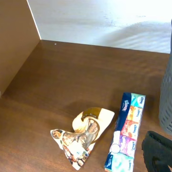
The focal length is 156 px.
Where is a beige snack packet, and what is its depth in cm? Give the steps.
Position in the image: (84, 131)
Opposite edges: (63, 150), (113, 116)
Apparent size = sqrt((113 - 63)^2 + (150 - 116)^2) = 60 px
Actual size ≈ 19.7 cm
Distance from the camera = focal length * actual size / apparent size = 156 * 19.7 / 60 = 51.2 cm
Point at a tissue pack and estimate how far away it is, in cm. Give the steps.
Position in the image: (127, 133)
Opposite edges: (114, 131), (137, 135)
Apparent size = sqrt((137 - 114)^2 + (135 - 131)^2) = 23 px
Actual size ≈ 6.8 cm
Distance from the camera = focal length * actual size / apparent size = 156 * 6.8 / 23 = 46.1 cm
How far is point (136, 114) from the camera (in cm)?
49.5
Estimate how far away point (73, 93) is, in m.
0.657
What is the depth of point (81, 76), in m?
0.705
